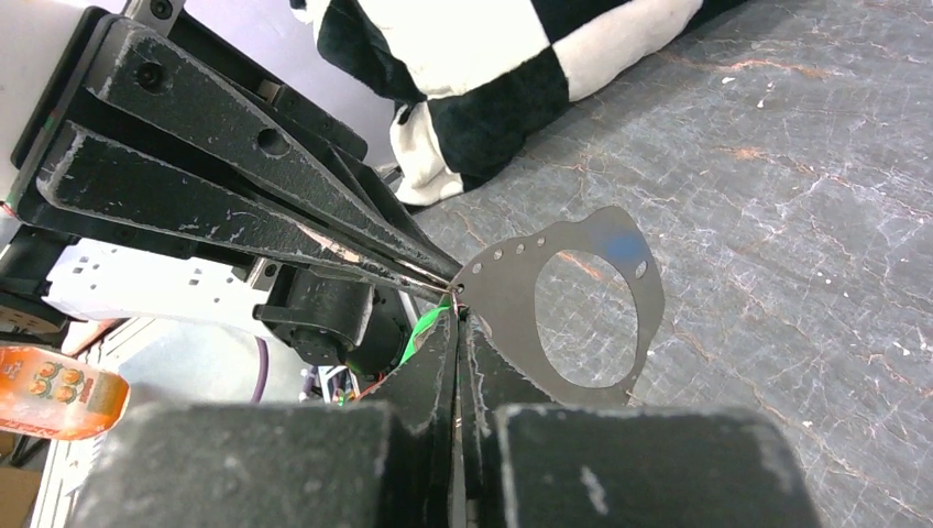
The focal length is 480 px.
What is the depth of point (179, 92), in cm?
12.6
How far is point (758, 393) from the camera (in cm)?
31.9
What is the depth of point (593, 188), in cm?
46.8
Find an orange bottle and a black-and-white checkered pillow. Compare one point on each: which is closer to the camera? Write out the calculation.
Orange bottle: at (63, 398), depth ≈ 56.6 cm
Black-and-white checkered pillow: at (481, 65), depth ≈ 42.5 cm
Compare the depths: 42.5 < 56.6
Closer to the camera: black-and-white checkered pillow
